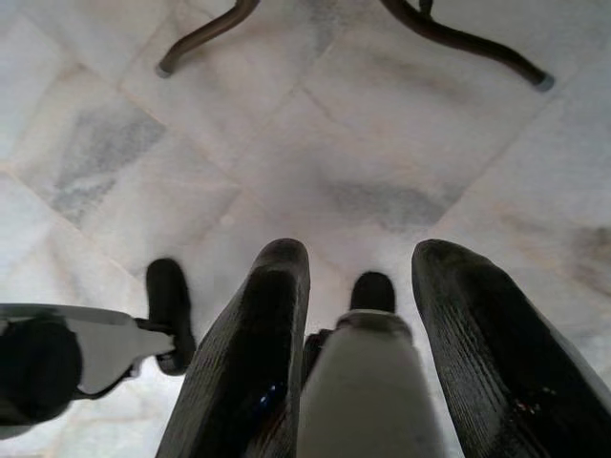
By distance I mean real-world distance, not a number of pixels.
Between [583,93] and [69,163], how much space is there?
2.894ft

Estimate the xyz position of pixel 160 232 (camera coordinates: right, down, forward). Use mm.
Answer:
(-255, 14, 669)

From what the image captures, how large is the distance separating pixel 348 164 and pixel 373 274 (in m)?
0.183

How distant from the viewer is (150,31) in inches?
27.60

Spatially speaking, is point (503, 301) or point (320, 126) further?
point (320, 126)

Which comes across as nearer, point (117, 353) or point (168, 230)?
point (117, 353)

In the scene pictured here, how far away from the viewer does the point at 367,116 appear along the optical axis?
0.629m

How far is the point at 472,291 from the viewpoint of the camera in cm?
6.7

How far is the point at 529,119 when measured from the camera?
0.594m

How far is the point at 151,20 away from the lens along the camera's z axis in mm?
703

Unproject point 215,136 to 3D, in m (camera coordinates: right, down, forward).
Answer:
(-0.158, -0.153, 0.665)

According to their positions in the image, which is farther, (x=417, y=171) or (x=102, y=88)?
(x=102, y=88)

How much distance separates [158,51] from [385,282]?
0.576m

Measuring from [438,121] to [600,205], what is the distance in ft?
0.896

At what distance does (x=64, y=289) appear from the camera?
692 millimetres

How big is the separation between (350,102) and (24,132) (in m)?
0.624

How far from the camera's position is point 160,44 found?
695 mm

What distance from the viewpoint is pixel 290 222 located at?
2.097ft

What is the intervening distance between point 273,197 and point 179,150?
0.191m

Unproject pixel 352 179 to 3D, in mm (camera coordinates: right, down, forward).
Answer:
(76, -73, 629)

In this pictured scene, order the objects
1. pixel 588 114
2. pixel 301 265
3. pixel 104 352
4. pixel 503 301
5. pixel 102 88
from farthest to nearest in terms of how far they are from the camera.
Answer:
1. pixel 102 88
2. pixel 588 114
3. pixel 104 352
4. pixel 301 265
5. pixel 503 301

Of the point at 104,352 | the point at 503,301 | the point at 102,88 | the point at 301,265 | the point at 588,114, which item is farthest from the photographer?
the point at 102,88

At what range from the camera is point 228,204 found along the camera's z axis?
0.654 meters
